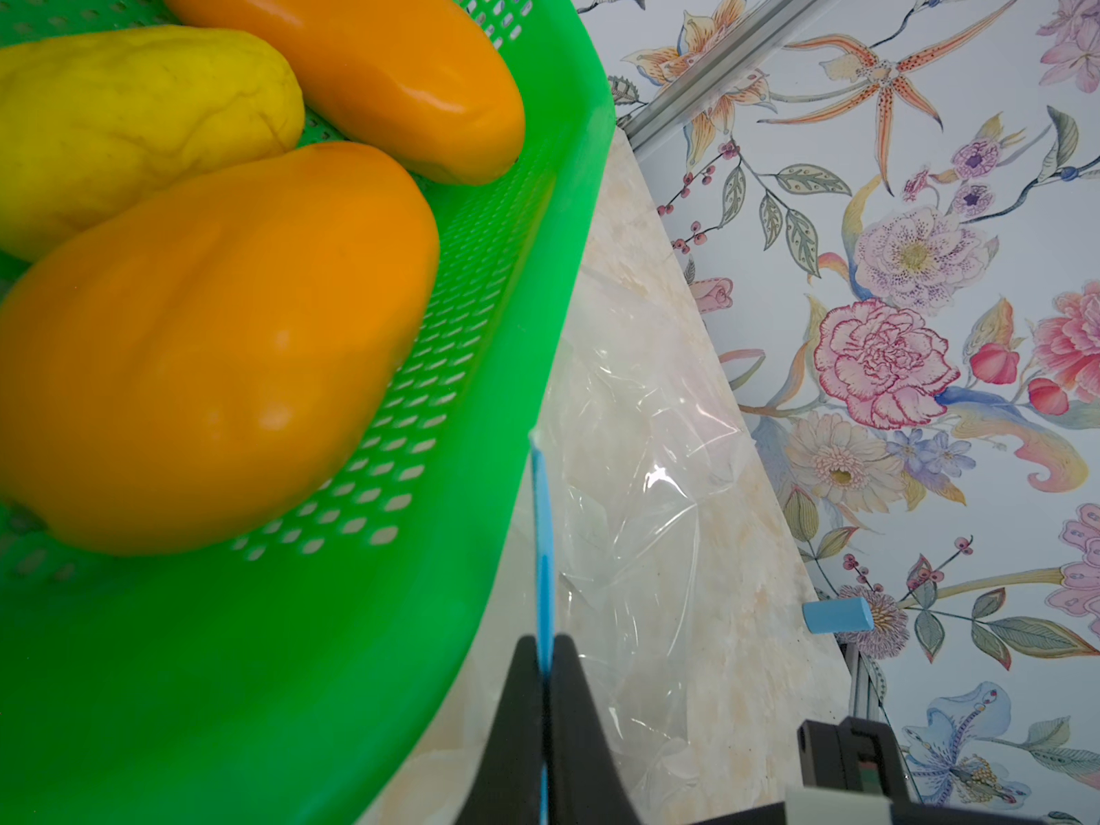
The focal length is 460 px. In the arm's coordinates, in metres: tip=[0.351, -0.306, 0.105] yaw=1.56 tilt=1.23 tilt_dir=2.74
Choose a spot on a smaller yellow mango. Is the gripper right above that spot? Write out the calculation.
Smaller yellow mango: pixel (47, 133)
Spot straight below the gripper: (334, 688)
Offset right in the image ≈ -0.112 m
Offset up in the image ≈ 0.089 m
Image right, in the arm's axes = (cos(yaw), sin(yaw)) = (cos(1.56), sin(1.56)) = (0.011, 1.000)
Image up, in the arm's axes = (-sin(yaw), cos(yaw)) = (-1.000, 0.011)
Move = offset right × image right + offset up × image up = -0.112 × (0.011, 1.000) + 0.089 × (-1.000, 0.011) = (-0.090, -0.111) m
New position = tip + move = (0.351, -0.306) + (-0.090, -0.111) = (0.261, -0.417) m
Distance to move = √((-0.090)² + (-0.111)²) = 0.143 m
Lined up (within 0.02 m)? 0.143 ≥ 0.02, so no
